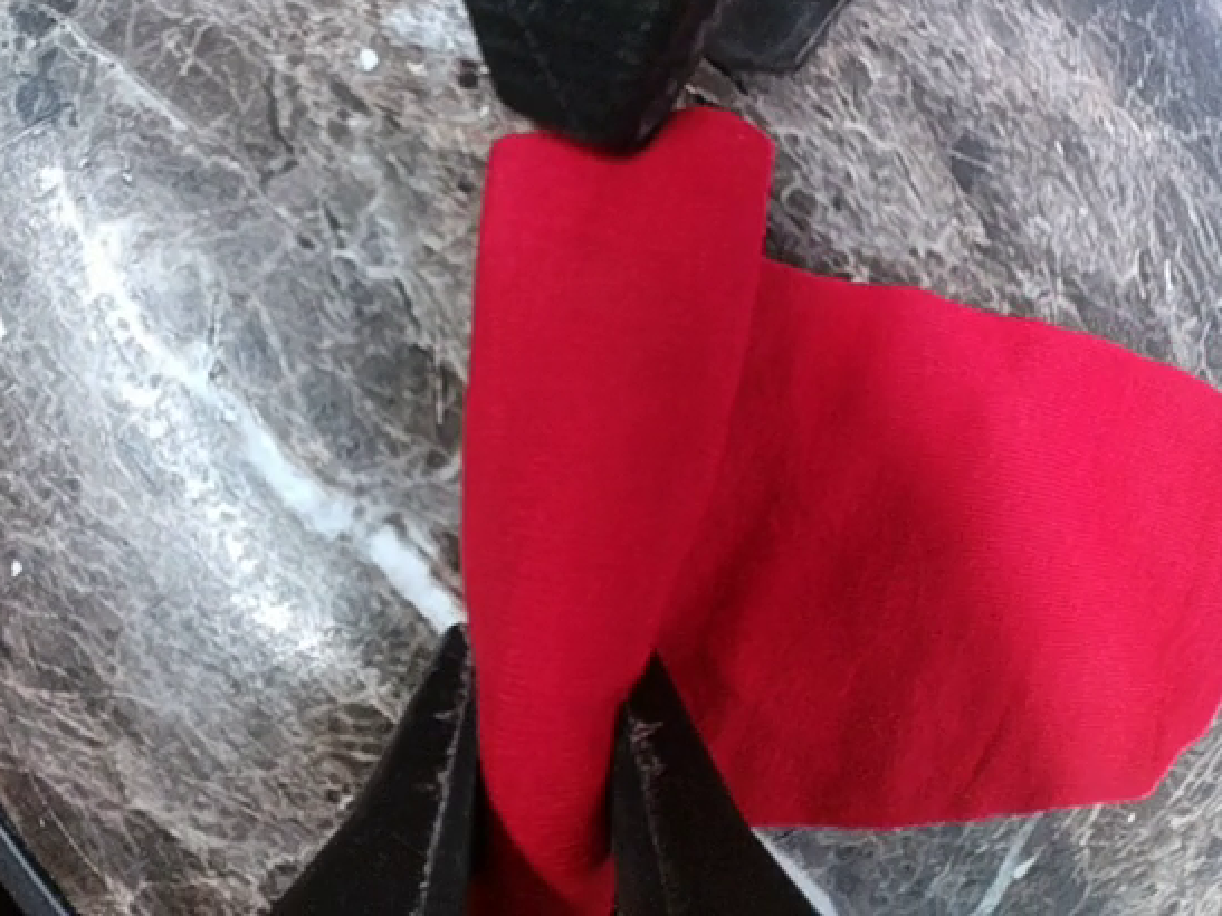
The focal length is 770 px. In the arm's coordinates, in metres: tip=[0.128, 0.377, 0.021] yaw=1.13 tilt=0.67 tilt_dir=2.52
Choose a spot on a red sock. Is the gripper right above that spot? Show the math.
Red sock: at (925, 546)
Where the gripper would land: (539, 654)
Gap right in the picture ≈ 0.056 m
Gap up in the picture ≈ 0.008 m
Picture right, in the arm's axes = (cos(yaw), sin(yaw)) = (cos(1.13), sin(1.13)) = (0.427, 0.904)
Picture up, in the arm's axes = (-sin(yaw), cos(yaw)) = (-0.904, 0.427)
Move = gap right × picture right + gap up × picture up = 0.056 × (0.427, 0.904) + 0.008 × (-0.904, 0.427) = (0.017, 0.054) m
Target = tip + move = (0.128, 0.377) + (0.017, 0.054) = (0.145, 0.431) m
Length of the move = √(0.017² + 0.054²) = 0.057 m
Lined up (within 0.02 m)? 0.057 ≥ 0.02, so no
